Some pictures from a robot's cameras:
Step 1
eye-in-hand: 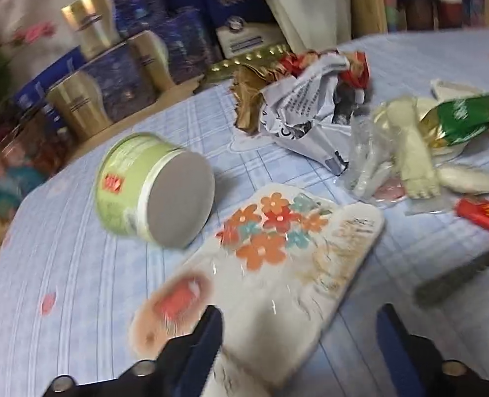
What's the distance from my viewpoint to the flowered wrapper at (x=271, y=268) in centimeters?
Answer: 18.5 cm
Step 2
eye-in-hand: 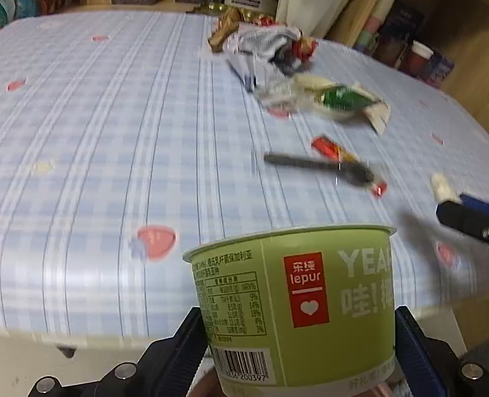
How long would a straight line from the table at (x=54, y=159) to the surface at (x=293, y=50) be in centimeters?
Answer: 32.9 cm
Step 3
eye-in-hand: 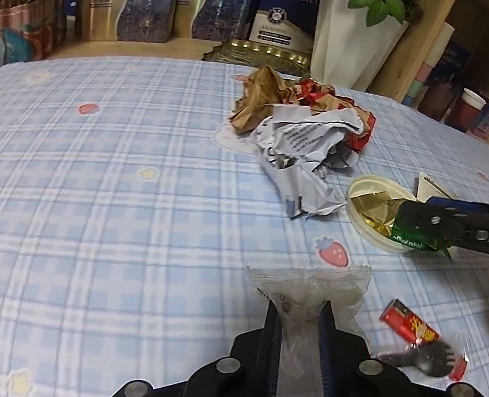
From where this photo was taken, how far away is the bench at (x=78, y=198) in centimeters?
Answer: 22.1 cm
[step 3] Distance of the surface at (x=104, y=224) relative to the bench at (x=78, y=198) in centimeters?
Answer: 3.8 cm
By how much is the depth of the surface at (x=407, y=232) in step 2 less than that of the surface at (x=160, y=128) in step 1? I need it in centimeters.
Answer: 19.2 cm
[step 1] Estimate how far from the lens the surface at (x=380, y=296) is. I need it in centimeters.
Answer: 14.8 cm
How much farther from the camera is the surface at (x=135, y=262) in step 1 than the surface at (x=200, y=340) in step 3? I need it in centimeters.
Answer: 7.5 cm
